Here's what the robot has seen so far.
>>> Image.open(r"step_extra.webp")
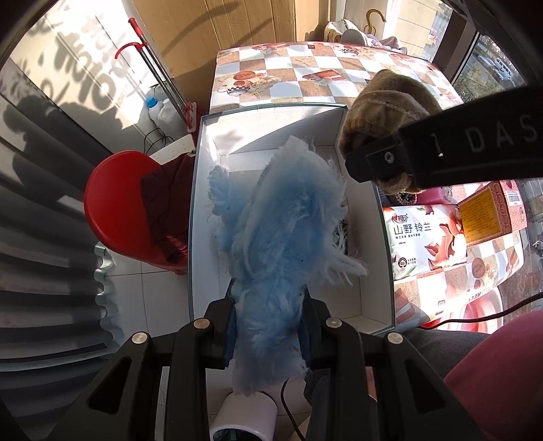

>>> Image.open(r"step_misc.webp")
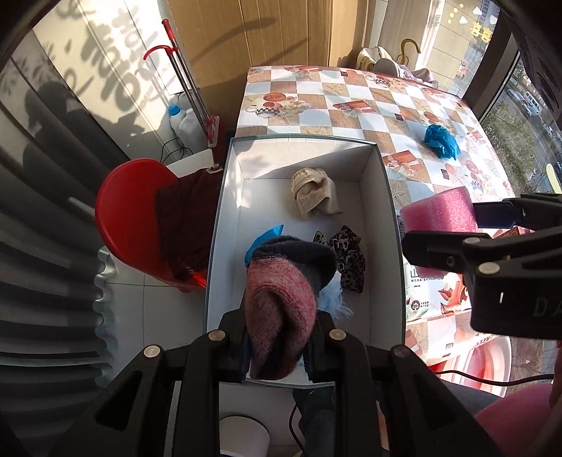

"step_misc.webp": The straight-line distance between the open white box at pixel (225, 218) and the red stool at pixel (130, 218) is 38.7 cm.
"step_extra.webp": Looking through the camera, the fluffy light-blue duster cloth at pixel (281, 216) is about 8.7 cm away.
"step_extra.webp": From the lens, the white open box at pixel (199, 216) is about 23.0 cm away.
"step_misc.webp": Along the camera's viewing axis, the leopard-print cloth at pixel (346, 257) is 25.9 cm out.
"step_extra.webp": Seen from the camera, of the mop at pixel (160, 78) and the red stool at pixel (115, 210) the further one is the mop.
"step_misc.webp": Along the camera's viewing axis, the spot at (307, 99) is 42.5 cm out.
